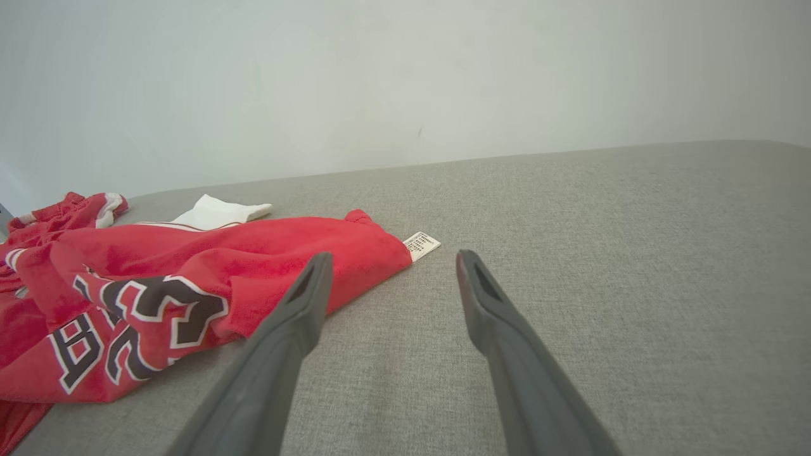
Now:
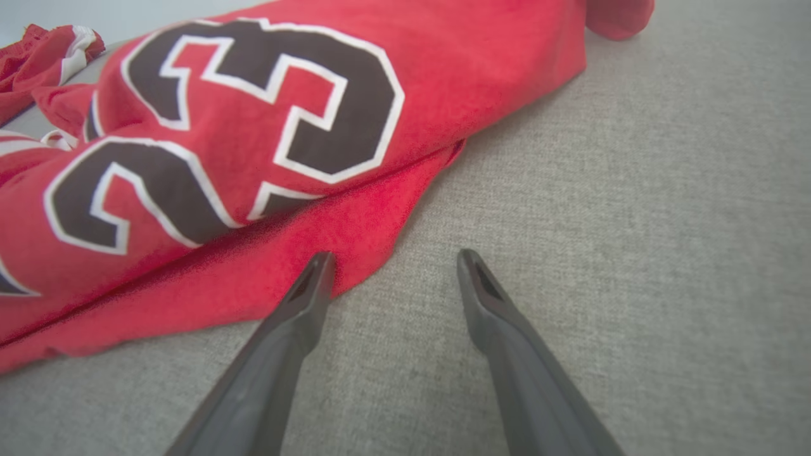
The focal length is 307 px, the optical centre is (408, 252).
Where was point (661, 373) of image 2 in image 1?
[481, 410]
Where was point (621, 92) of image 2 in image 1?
[476, 245]
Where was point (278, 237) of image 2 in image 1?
hidden
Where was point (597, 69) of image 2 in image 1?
[465, 230]
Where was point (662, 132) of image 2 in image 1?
[495, 269]
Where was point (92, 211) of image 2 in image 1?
[169, 346]
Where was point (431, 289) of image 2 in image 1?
[362, 376]
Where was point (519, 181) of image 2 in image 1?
[415, 306]
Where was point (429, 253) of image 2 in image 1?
[362, 354]
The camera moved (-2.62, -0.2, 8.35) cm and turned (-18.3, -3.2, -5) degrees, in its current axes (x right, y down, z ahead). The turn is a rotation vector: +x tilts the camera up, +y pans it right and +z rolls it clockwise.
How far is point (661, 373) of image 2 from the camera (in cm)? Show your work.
Same point in image 1: (481, 410)
Lens distortion: small
Corrected for the turn = (481, 410) rotated by (18.3, 3.2, 5) degrees = (482, 307)
Shift in x = 482 - 661 = -179 px
Pixels from centre = 482 - 408 = 74 px
Depth = (focal length * move right - pixels from centre * move ahead) / shift = (307 * (-2.62) - 74 * 8.35) / (-179) = (-804.34 - 617.9) / (-179) = -1422.24 / (-179) = 7.9 cm
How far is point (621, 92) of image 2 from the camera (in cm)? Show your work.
Same point in image 1: (476, 245)
Lens distortion: small
Corrected for the turn = (476, 245) rotated by (18.3, 3.2, 5) degrees = (504, 149)
Shift in x = 504 - 621 = -117 px
Pixels from centre = 504 - 408 = 96 px
Depth = (focal length * move right - pixels from centre * move ahead) / shift = (307 * (-2.62) - 96 * 8.35) / (-117) = (-804.34 - 801.6) / (-117) = -1605.94 / (-117) = 13.7 cm
